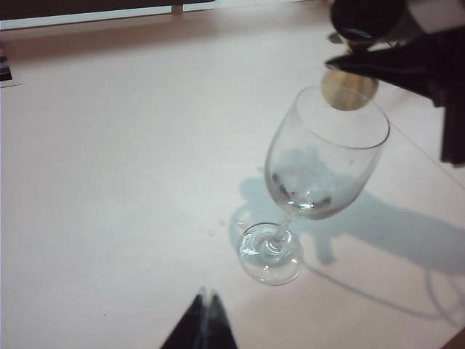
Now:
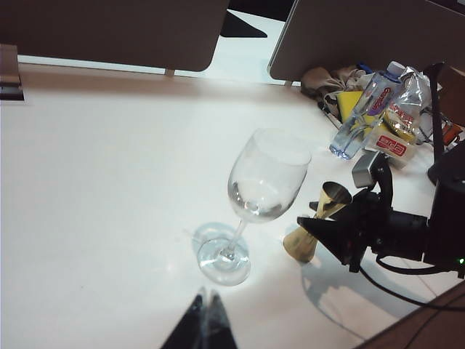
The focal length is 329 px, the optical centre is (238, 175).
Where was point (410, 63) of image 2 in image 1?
out of view
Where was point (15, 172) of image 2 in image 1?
[12, 174]
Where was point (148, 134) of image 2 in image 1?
[161, 96]
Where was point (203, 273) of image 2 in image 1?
[246, 273]
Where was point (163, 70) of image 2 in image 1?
[169, 8]
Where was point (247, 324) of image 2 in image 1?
[308, 333]
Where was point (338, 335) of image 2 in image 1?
[423, 331]
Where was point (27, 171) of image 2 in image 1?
[26, 170]
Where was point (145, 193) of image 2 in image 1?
[166, 175]
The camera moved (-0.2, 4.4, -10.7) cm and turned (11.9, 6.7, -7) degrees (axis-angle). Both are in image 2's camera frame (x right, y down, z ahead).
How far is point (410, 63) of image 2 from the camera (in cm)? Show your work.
In image 1: out of view, so can't triangulate
Depth by eye ≈ 114.1 cm
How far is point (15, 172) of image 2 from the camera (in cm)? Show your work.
In image 1: (12, 174)
Lens distortion: small
Corrected for the turn = (12, 174) rotated by (-11.9, -6.7, 7) degrees = (-56, 213)
Shift in x = -56 - 15 = -71 px
Pixels from centre = -56 - 238 = -294 px
Depth = (focal length × move right - pixels from centre × move ahead) / shift = (329 × (-0.2) - (-294) × (-10.7)) / (-71) = (-65.8 - 3145.8) / (-71) = -3211.6 / (-71) = 45.2 cm
